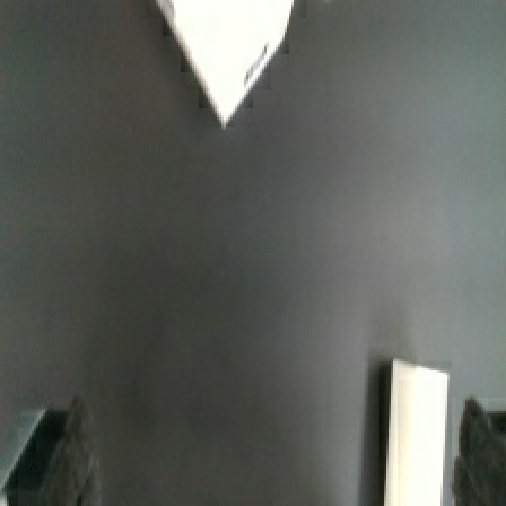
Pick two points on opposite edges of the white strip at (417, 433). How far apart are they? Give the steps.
True span ≈ 3.4 cm
Edges: (387, 432), (443, 435)
Apparent span = √((443 − 387)² + (435 − 432)²) = 56 px
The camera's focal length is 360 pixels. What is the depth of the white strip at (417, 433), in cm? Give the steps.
Distance = focal length × true span / apparent span = 360 × 3.4 / 56 = 21.9 cm
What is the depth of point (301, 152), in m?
0.25
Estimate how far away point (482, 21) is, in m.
0.27
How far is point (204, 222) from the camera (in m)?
0.24
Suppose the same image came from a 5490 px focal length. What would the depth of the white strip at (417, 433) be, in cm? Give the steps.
Distance = focal length × true span / apparent span = 5490 × 3.4 / 56 = 333.3 cm
